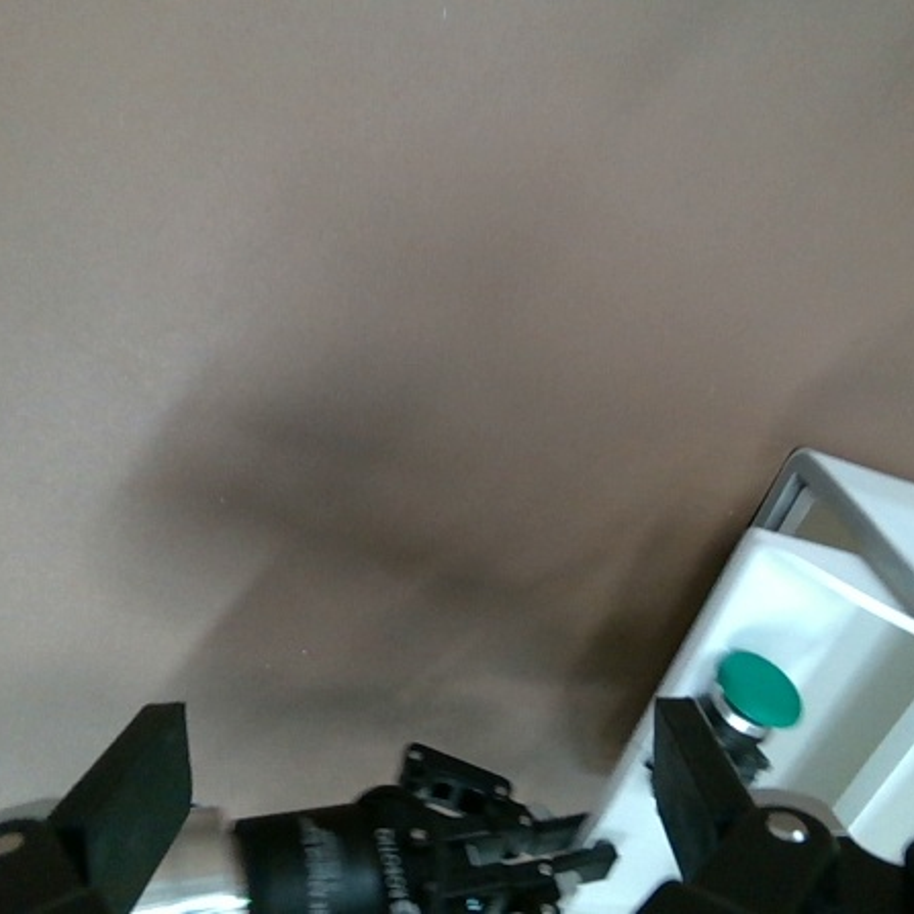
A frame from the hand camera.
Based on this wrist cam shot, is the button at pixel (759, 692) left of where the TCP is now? No
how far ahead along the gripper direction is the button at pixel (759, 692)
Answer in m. 0.182 m
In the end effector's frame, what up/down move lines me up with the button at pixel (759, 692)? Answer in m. Down: 0.082 m
